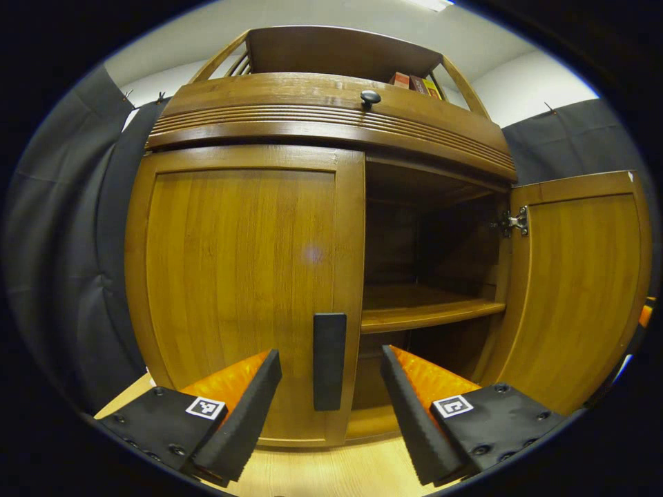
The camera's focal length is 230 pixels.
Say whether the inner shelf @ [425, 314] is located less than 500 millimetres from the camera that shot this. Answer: yep
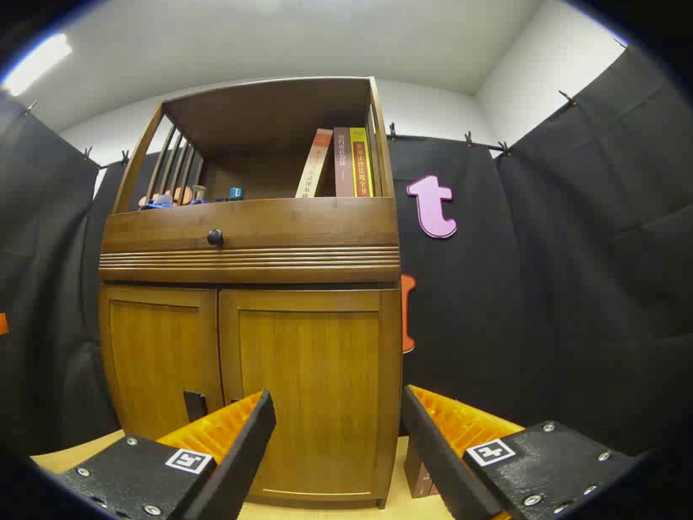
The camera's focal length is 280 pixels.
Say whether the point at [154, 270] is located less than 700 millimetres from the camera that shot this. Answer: yep
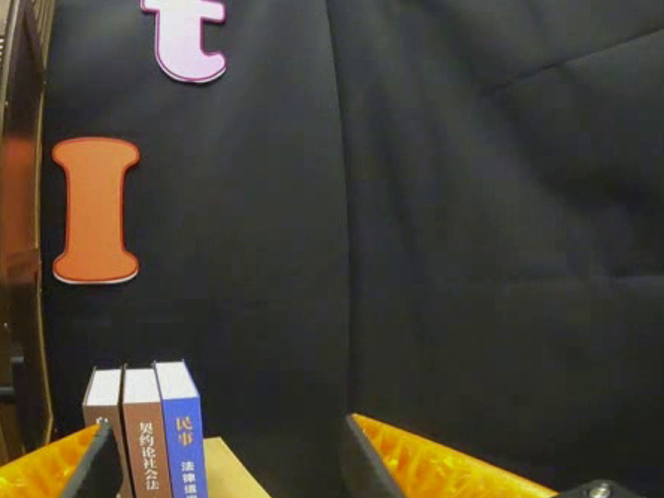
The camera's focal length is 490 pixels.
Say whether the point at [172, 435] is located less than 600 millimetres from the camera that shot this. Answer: yep
